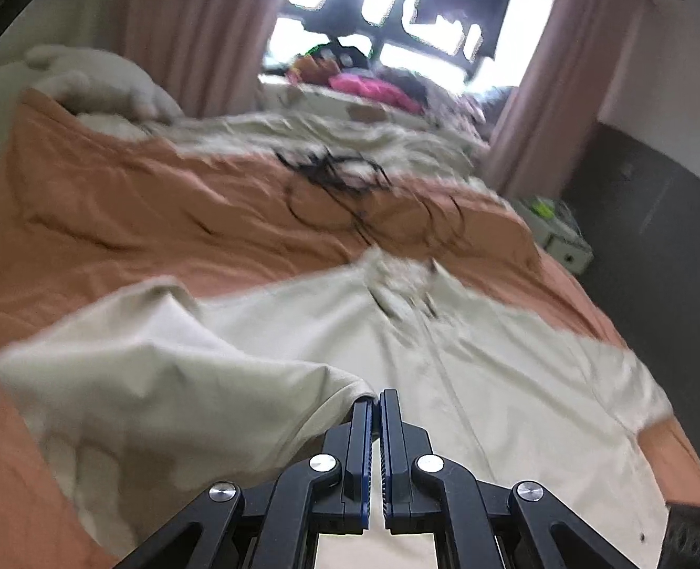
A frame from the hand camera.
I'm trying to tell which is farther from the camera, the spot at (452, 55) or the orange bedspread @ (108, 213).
spot at (452, 55)

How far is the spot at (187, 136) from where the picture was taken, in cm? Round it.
76

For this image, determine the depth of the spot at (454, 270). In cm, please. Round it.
64

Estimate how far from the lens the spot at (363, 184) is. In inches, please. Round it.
25

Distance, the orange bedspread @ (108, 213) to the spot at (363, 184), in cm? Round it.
50

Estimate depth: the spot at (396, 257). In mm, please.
611

